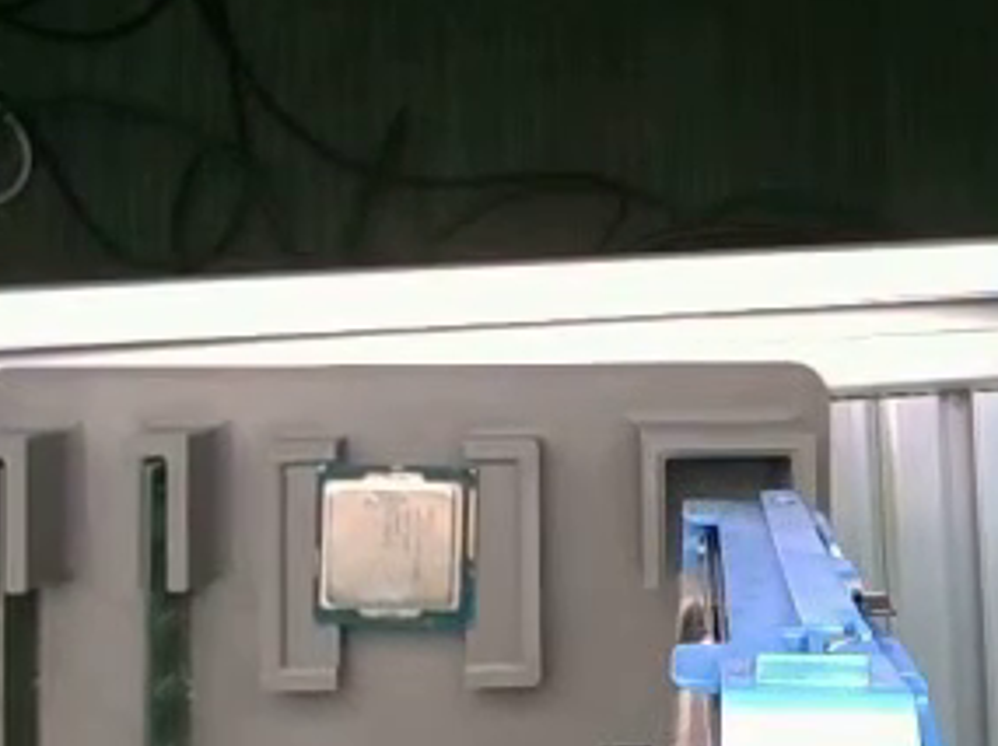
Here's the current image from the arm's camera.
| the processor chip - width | 1.4 inches |
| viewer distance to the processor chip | 12.8 inches |
